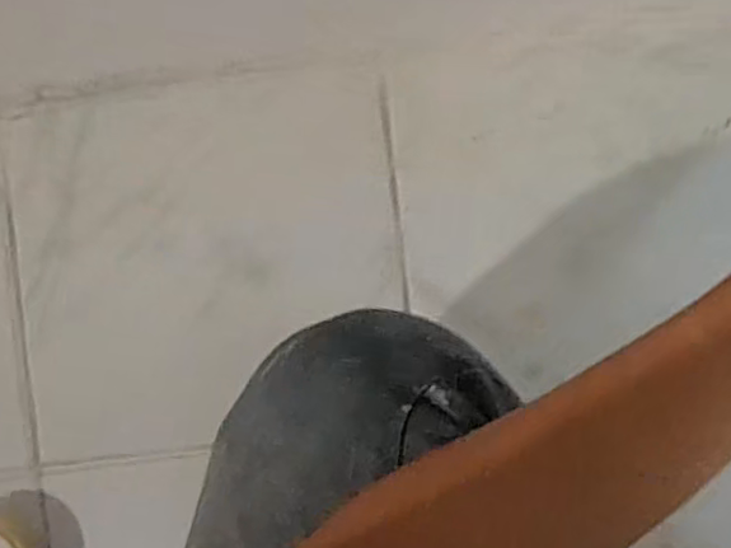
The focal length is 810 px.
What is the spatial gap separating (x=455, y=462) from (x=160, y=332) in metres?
0.342

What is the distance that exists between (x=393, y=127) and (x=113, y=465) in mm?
336

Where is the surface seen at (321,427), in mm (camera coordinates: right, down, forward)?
(-24, 80, 412)

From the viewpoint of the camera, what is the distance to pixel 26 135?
0.632m

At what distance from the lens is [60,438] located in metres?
0.607

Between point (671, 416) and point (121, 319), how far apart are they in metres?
0.437

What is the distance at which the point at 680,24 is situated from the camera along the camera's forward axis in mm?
624

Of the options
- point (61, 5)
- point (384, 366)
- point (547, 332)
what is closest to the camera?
point (384, 366)

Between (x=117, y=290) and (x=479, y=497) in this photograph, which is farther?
(x=117, y=290)

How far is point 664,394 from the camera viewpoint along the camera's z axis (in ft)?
1.024

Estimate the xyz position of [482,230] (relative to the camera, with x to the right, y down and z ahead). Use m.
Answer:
(0.087, -0.030, 0.629)

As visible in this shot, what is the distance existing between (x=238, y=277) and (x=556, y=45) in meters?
0.291

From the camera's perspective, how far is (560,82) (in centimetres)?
63.3

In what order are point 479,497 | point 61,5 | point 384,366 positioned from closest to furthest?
point 479,497, point 384,366, point 61,5

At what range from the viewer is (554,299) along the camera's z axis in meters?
0.626

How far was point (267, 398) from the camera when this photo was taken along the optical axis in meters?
0.432

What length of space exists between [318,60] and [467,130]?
0.401 ft

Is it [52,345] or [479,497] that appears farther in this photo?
[52,345]

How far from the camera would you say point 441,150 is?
0.632 metres

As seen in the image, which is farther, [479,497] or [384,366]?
[384,366]

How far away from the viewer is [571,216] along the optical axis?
633 millimetres

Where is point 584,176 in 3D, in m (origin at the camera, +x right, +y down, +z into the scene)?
(0.163, -0.070, 0.634)

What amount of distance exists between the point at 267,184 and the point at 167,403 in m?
0.186
